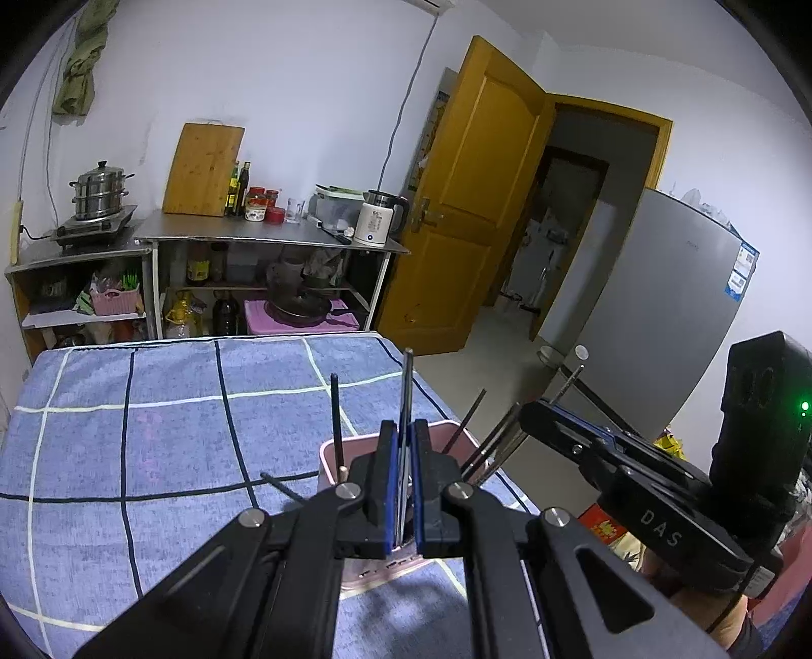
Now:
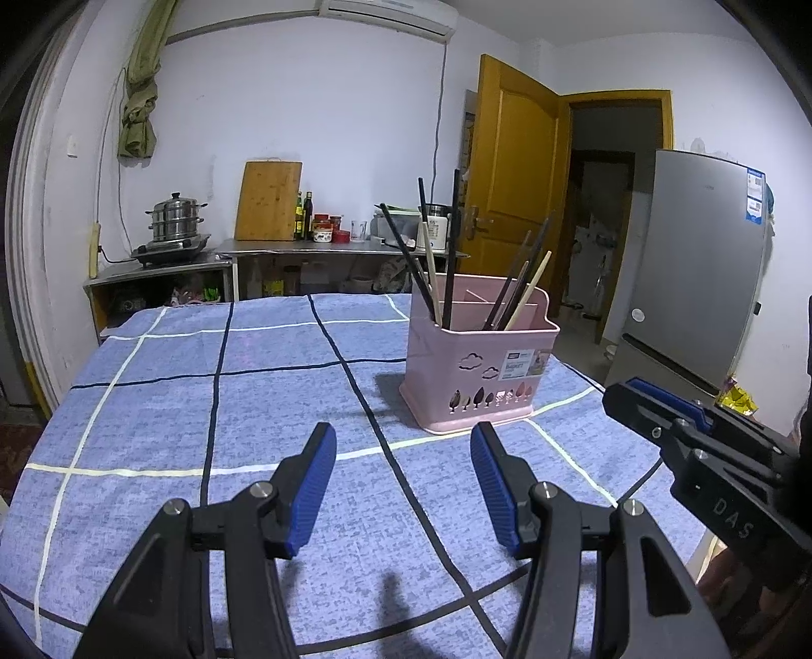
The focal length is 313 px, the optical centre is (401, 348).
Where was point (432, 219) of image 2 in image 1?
[376, 210]
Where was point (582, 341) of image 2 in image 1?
[515, 335]
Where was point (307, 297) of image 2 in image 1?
[214, 342]
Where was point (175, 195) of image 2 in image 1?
[102, 164]
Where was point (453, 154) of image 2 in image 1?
[414, 134]
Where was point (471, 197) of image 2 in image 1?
[424, 188]
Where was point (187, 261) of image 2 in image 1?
[105, 244]
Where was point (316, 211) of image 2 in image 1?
[252, 183]
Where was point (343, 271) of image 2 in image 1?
[274, 252]
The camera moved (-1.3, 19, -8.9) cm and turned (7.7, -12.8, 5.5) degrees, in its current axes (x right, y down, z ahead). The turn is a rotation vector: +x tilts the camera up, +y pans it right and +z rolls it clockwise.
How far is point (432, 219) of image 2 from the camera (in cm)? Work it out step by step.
Match in image 1: (376, 210)
Lens distortion: too large to triangulate
Depth ≈ 135.4 cm
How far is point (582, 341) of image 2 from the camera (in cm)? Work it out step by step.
Match in image 1: (515, 335)
Lens distortion: too large to triangulate
Depth ≈ 271.9 cm
